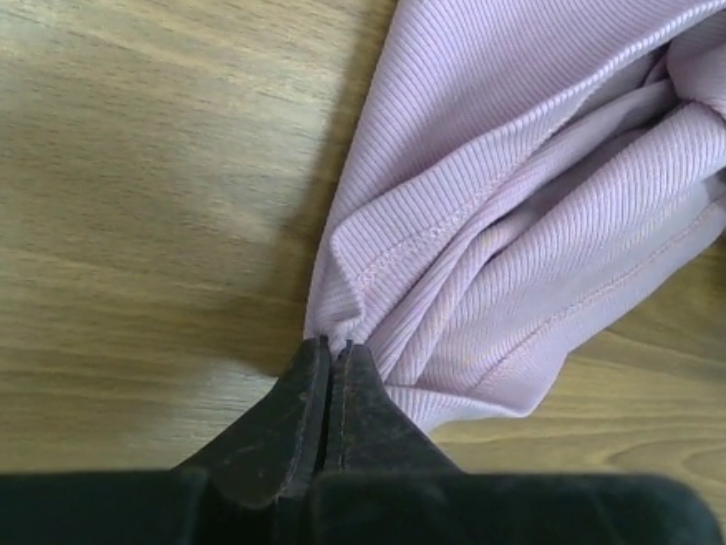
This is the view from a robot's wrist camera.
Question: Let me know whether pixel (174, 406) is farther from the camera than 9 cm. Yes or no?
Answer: Yes.

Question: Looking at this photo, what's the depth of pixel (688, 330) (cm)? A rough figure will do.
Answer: It's 24 cm away.

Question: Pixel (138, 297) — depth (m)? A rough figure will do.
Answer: It's 0.15 m away.

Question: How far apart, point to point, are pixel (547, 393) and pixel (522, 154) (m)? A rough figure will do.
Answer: About 0.09 m apart.

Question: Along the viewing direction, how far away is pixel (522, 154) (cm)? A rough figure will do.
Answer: I'd say 17 cm.

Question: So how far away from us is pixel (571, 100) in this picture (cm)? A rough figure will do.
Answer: Looks like 17 cm.

